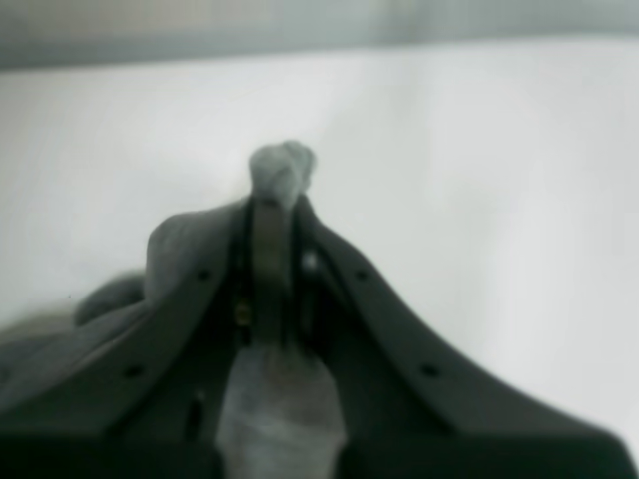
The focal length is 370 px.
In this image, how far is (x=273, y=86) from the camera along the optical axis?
383 millimetres

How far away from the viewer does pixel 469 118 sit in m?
0.329

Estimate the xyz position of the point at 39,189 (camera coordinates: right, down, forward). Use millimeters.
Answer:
(-319, -57, 386)

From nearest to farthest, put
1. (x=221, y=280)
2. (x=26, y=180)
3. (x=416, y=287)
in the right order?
(x=221, y=280), (x=416, y=287), (x=26, y=180)

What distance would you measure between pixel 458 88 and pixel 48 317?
1.422ft

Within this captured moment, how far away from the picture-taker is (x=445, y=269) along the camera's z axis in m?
0.283

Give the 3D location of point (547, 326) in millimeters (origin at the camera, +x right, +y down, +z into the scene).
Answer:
(151, 58, 259)

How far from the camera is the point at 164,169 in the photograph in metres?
0.365

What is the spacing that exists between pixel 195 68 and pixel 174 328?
42.6 centimetres

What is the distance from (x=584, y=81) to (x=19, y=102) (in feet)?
2.089

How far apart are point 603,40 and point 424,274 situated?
0.877 feet

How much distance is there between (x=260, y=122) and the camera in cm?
36.7

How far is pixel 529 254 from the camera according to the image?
0.912 feet

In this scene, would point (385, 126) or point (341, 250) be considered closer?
point (341, 250)

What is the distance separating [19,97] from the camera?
1.487 ft

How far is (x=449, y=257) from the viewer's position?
0.937ft

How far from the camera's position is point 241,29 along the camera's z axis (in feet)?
1.321

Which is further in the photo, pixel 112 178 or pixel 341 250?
pixel 112 178

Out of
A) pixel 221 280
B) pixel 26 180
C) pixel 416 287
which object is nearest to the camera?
pixel 221 280

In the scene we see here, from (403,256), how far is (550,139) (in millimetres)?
153

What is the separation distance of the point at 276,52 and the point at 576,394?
0.408 m

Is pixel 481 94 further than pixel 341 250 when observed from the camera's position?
Yes

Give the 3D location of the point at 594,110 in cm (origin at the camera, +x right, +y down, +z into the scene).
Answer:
(22.0, -10.4, 31.4)
